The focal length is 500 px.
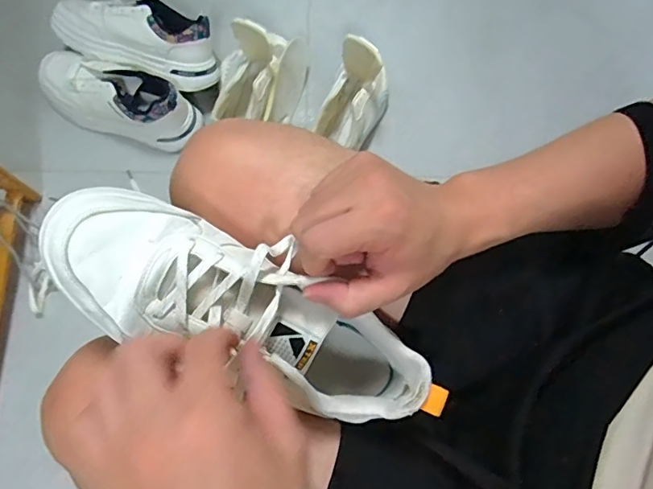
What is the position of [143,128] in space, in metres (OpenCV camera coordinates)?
(-0.304, -0.193, 0.836)

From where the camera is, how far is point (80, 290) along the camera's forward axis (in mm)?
325

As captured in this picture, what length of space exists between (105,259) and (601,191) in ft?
1.109

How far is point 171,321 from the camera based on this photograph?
1.095 ft

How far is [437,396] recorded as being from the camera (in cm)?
36.9

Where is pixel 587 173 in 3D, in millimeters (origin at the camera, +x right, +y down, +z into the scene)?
(185, -50, 356)

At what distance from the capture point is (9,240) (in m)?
0.779

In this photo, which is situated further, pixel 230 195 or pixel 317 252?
pixel 230 195

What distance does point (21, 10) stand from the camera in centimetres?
121.0

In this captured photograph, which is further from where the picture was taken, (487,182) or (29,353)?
(29,353)

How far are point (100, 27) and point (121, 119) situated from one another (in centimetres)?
16.5

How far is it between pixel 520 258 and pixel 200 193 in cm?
25.9

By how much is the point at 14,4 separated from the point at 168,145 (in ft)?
2.317

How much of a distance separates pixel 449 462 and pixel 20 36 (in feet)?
4.386

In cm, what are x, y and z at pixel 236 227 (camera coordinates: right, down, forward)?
(-7.1, -1.4, 39.5)

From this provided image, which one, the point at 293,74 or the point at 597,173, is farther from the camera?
the point at 293,74

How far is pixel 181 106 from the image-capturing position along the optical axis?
0.812 m

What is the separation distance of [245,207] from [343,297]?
4.58 inches

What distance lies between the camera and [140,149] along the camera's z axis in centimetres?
88.3

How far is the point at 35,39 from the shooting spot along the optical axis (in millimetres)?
1223

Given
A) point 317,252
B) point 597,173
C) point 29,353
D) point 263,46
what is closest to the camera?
point 317,252

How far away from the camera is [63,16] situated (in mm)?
848

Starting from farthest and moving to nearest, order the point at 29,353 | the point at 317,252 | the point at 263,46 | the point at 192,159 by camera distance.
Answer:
the point at 29,353 → the point at 263,46 → the point at 192,159 → the point at 317,252
